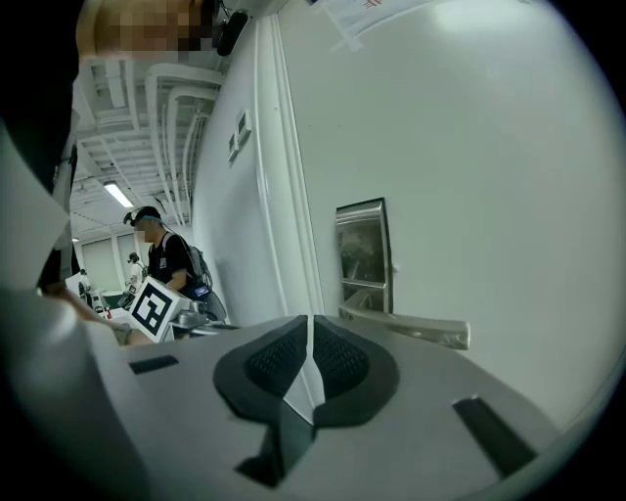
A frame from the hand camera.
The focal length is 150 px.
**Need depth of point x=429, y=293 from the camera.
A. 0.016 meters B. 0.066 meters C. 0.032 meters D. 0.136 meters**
D

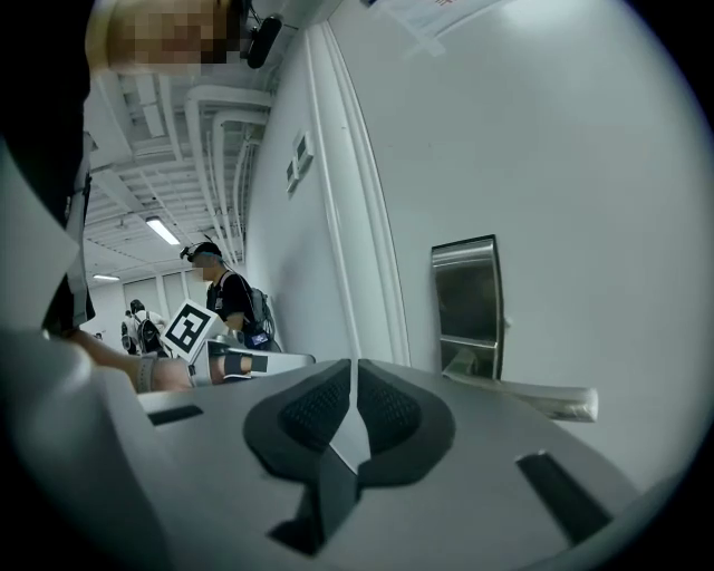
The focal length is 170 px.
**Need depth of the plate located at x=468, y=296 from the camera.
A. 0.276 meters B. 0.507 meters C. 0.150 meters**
C

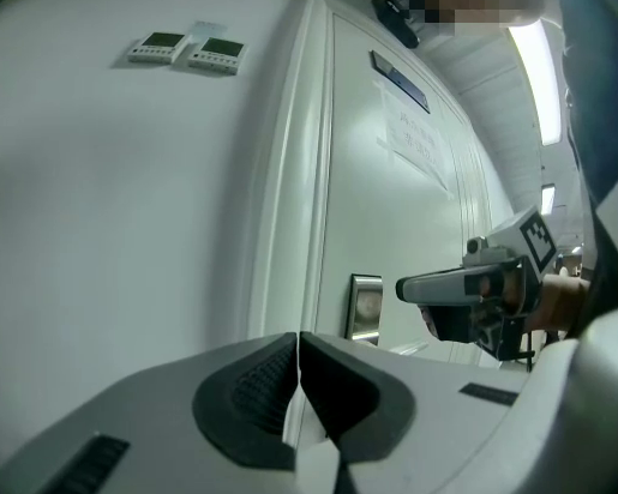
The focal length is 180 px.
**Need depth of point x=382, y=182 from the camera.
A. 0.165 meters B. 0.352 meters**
B

